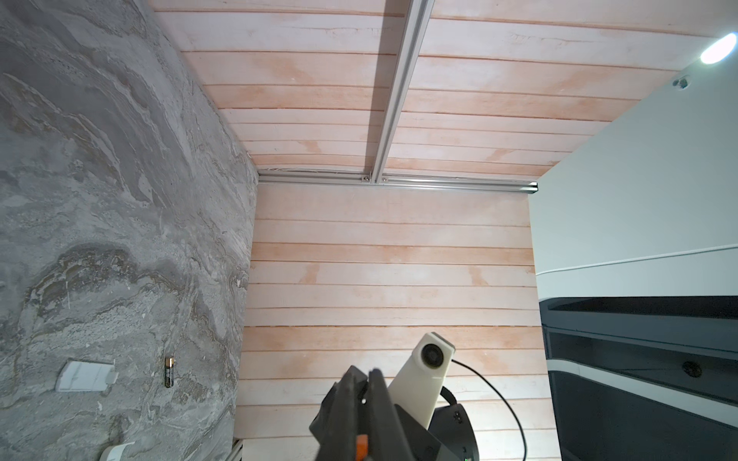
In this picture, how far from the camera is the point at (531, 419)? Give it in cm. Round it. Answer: Approximately 79 cm.
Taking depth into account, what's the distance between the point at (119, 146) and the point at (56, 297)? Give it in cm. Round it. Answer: The distance is about 17 cm.
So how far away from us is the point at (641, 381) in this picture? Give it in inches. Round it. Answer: Maybe 62 in.
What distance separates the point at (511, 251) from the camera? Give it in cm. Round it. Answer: It's roughly 89 cm from the lens.
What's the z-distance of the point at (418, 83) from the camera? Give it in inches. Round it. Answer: Roughly 21 in.
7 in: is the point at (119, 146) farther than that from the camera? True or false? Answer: True
